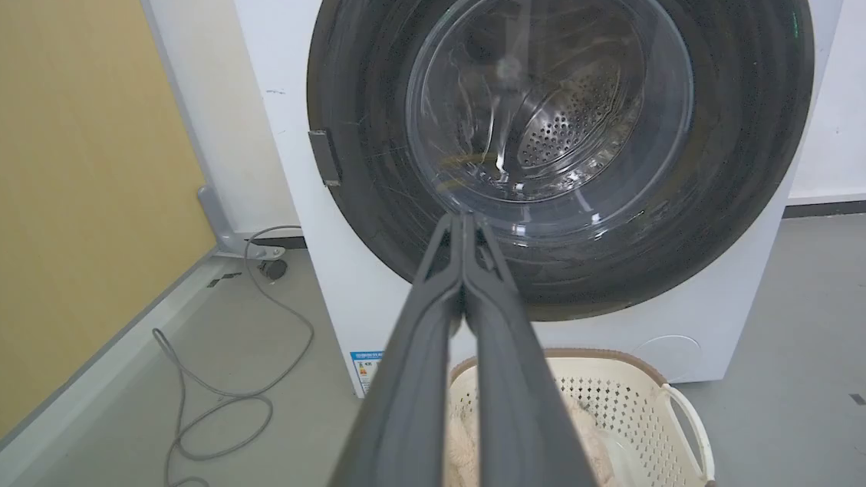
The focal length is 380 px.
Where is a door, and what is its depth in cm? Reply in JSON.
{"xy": [751, 127], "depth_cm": 36.7}
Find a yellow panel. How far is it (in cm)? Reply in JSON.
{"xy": [60, 164], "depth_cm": 66.5}
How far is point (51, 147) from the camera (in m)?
0.649
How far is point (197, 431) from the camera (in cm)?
64.0
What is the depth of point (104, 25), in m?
0.744
